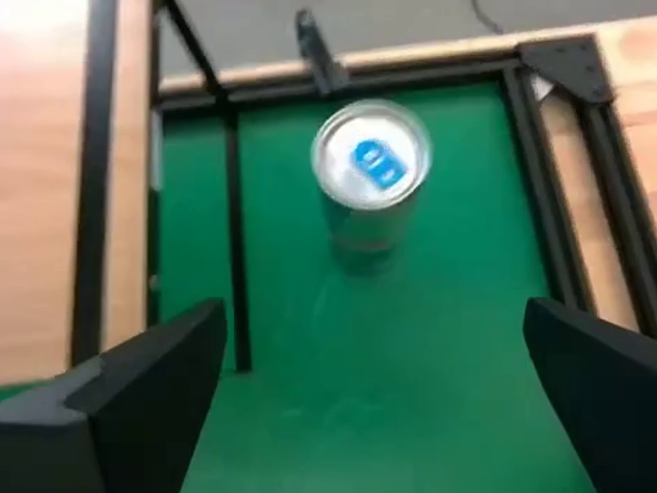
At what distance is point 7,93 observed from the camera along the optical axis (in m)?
0.216

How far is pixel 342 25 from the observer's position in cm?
143.9

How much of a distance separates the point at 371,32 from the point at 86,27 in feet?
4.432

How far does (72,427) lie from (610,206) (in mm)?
364

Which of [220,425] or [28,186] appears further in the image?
[220,425]

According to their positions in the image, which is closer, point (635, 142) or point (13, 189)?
point (13, 189)

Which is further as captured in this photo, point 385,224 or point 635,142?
point 635,142

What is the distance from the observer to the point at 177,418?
82 mm

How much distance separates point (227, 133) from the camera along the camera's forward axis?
0.370 metres

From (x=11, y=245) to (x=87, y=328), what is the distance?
5.3cm

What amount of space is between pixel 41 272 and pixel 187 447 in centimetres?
14.2

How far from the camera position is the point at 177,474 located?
83 mm

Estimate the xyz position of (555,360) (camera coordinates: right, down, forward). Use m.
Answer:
(0.047, 0.024, 0.093)

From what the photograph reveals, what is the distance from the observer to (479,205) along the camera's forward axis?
33.8 cm

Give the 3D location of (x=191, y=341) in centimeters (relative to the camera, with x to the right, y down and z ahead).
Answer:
(-2.6, 1.8, 8.6)

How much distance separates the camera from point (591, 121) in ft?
1.099

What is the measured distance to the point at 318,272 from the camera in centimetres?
33.2
